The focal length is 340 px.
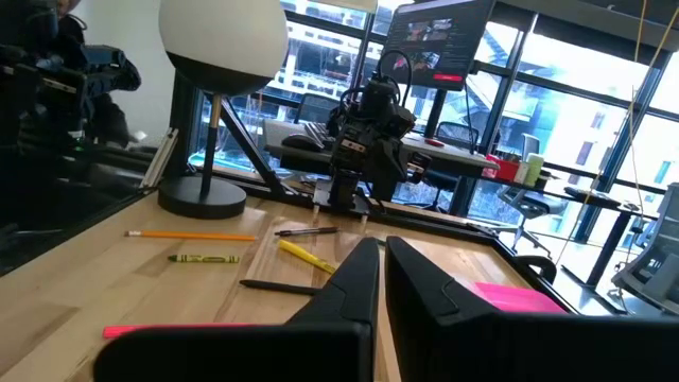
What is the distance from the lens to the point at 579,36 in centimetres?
324.0

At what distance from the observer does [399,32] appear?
4.736ft

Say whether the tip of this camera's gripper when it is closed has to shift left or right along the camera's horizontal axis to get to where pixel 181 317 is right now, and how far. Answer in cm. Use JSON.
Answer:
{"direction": "left", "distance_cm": 17.9}

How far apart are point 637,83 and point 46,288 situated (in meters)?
4.42

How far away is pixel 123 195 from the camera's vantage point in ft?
1.96

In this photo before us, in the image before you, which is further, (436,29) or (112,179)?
(436,29)

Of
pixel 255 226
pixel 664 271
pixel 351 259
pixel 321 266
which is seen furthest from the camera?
pixel 664 271

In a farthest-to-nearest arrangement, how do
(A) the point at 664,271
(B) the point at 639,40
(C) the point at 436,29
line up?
(B) the point at 639,40 > (A) the point at 664,271 > (C) the point at 436,29

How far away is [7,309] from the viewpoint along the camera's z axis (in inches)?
12.17

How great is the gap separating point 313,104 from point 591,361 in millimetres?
3452

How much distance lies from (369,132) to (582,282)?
338.9cm

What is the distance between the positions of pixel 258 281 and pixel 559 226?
3.83 meters

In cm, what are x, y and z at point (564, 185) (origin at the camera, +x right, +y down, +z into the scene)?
(171.3, -5.7, 267.1)

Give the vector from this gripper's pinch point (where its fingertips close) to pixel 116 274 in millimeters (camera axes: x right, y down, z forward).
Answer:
(-274, 75, 281)

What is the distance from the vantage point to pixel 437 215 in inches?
35.04

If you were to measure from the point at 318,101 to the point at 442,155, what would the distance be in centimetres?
246.9

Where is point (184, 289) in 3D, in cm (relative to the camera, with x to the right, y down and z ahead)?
(-18.7, 11.2, 39.5)

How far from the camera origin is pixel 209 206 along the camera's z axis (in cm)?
58.9

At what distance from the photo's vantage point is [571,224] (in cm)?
348.3

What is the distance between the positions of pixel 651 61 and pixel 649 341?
14.447ft

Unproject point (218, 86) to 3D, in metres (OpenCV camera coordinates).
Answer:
(-0.205, -0.170, 0.549)

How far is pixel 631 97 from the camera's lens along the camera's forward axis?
129.59 inches

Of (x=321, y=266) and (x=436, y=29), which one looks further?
(x=436, y=29)

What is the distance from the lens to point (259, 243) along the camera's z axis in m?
0.55

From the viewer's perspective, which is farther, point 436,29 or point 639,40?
point 639,40

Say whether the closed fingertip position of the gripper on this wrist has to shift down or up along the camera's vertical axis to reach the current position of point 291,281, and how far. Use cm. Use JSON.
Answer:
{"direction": "down", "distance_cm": 10.2}

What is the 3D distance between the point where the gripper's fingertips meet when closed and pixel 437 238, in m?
0.69
